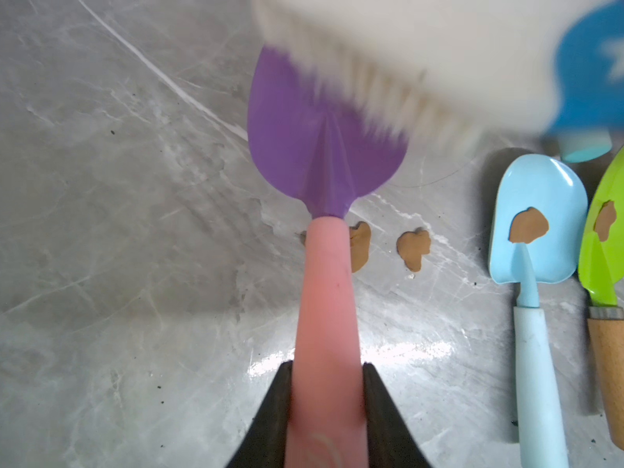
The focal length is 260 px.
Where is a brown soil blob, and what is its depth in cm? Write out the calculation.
Position in the image: (530, 226)
Opposite edges: (509, 236), (544, 217)
Span in pixels = √((544 − 509)² + (236 − 217)²) = 40 px
Real span ≈ 2.9 cm
Distance = focal length × real span ÷ span in pixels = 260 × 2.9 ÷ 40 = 18.9 cm
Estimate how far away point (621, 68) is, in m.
0.044
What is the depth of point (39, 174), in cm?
15.9
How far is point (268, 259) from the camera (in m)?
0.174
